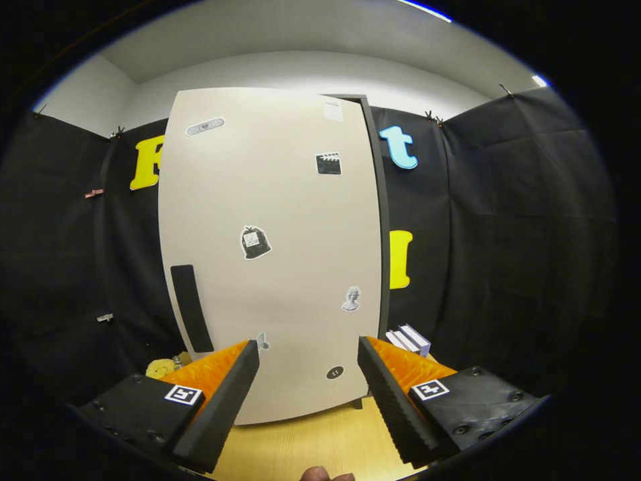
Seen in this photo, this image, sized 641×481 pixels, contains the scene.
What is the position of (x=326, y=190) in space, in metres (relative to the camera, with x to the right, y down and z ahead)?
(0.010, -0.085, 0.317)

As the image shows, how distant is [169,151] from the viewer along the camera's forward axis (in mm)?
213

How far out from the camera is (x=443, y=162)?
91.5cm

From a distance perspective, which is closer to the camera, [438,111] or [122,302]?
[122,302]

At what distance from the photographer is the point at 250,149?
264 millimetres

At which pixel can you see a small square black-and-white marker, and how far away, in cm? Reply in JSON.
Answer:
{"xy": [183, 394], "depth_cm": 5.6}

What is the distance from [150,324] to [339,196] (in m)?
0.989

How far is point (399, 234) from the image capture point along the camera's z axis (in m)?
0.910

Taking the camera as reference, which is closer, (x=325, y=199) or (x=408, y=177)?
(x=325, y=199)

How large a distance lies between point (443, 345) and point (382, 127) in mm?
1319

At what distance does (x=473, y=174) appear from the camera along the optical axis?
81.1cm

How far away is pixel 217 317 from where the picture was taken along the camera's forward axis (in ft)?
0.820

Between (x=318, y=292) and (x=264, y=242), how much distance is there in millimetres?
118

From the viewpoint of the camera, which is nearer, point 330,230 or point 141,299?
point 330,230

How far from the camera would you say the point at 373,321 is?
1.221 feet

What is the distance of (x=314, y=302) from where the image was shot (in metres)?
0.314

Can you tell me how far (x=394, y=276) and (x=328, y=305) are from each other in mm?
681

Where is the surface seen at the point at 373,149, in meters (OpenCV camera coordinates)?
(0.098, -0.189, 0.358)
